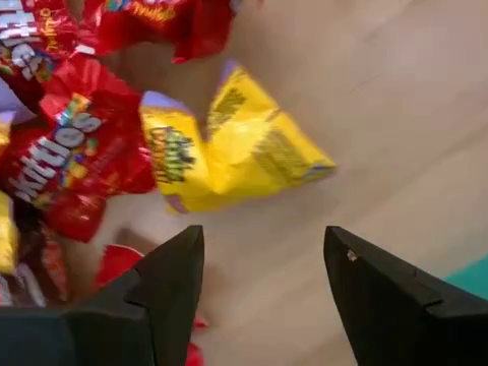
### What lateral correction lines the TCP up with the dark bar at (39, 266)?
(A) left 10.4cm (B) right 10.4cm
A

### Question for the scene: gripper goes 2cm ahead in its facing direction — is the dark bar at (39, 266) still beyond it?
(A) No (B) Yes
B

